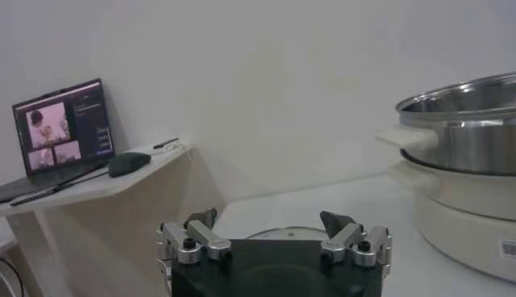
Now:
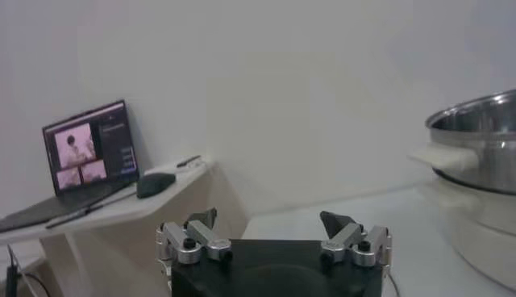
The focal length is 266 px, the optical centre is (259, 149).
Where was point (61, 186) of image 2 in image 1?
[33, 167]
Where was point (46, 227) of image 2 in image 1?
[11, 205]
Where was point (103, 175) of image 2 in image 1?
[78, 156]
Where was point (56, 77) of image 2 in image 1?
[27, 52]
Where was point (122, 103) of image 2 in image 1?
[99, 82]
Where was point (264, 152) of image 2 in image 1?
[242, 136]
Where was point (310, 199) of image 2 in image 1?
[287, 184]
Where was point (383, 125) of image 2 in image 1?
[360, 112]
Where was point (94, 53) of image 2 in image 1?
[69, 29]
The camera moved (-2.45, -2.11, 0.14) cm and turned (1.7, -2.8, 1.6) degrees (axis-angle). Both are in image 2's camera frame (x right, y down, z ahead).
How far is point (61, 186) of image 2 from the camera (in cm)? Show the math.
Same point in image 1: (33, 167)
Lens distortion: small
Corrected for the turn = (33, 167) rotated by (-1.7, 2.8, -1.6) degrees = (55, 180)
Parallax in x = 55 - 61 = -6 px, too small to triangulate
Depth ≈ 92.2 cm
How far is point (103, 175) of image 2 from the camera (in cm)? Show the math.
Same point in image 1: (78, 156)
Lens distortion: small
Corrected for the turn = (78, 156) rotated by (-1.7, 2.8, -1.6) degrees = (97, 168)
Parallax in y = 168 - 175 = -7 px, too small to triangulate
Depth ≈ 87.3 cm
